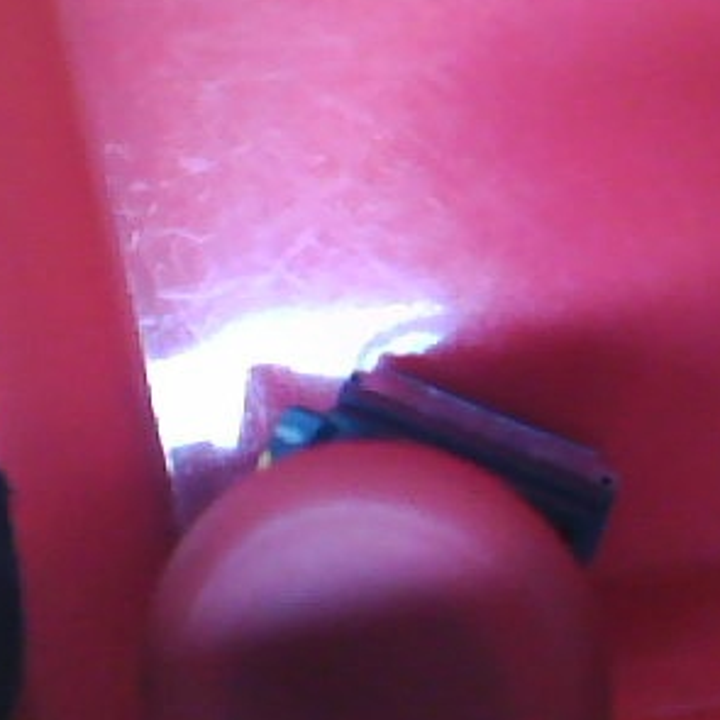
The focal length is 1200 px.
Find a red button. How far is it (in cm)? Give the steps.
Pixel: (381, 635)
Edges: (152, 640), (601, 640)
Apparent span = 601 - 152 = 449 px
Real span ≈ 3.7 cm
Depth = focal length · real span / apparent span = 1200 · 3.7 / 449 = 9.9 cm
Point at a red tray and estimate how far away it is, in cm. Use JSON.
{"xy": [643, 40], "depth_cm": 17.4}
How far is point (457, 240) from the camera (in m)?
0.176
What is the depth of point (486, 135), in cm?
17.6
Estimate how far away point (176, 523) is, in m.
0.179
